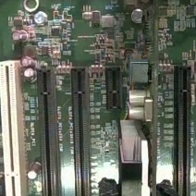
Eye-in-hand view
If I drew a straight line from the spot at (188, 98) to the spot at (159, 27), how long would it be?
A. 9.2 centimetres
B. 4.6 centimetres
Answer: B
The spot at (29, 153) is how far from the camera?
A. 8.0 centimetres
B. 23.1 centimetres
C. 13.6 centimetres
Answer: B
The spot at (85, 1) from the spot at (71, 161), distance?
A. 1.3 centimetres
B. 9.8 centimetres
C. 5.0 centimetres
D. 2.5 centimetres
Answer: B
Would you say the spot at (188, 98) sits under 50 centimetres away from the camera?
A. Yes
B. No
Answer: A
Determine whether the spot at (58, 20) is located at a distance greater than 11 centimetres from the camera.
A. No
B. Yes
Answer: B
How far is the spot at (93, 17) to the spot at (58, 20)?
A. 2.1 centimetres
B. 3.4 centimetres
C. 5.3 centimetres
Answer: A
